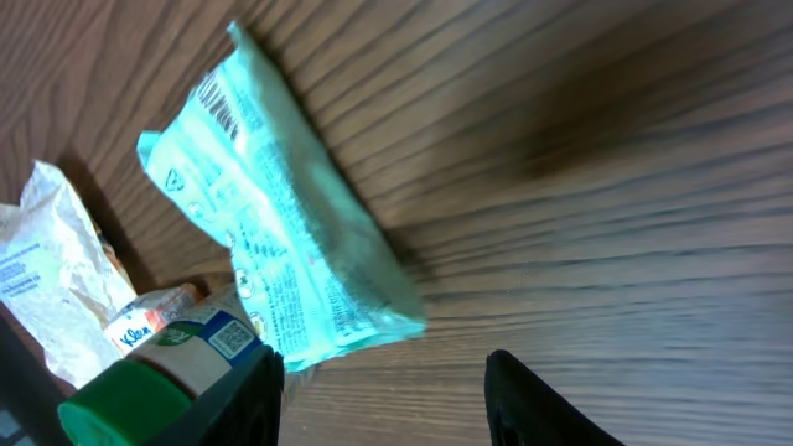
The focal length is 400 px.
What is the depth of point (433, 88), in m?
0.123
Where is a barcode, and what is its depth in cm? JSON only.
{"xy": [232, 338], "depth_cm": 16.8}
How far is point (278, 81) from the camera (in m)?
0.136
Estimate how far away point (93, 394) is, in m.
0.139
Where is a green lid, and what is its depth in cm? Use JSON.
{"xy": [119, 410], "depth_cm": 13.5}
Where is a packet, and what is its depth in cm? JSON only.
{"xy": [238, 162], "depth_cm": 14.0}
